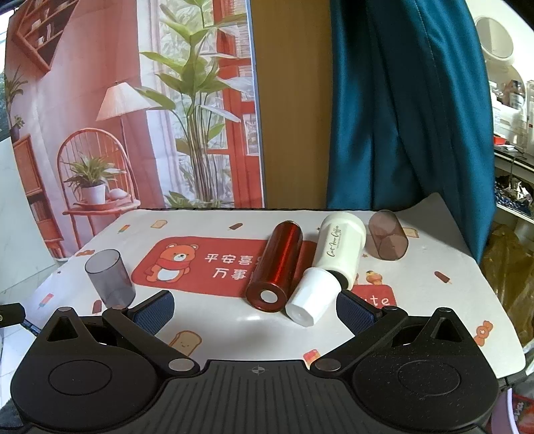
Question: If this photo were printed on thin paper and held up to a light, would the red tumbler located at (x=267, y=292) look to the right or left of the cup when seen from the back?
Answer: left

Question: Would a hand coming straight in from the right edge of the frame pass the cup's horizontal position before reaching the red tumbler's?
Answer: no

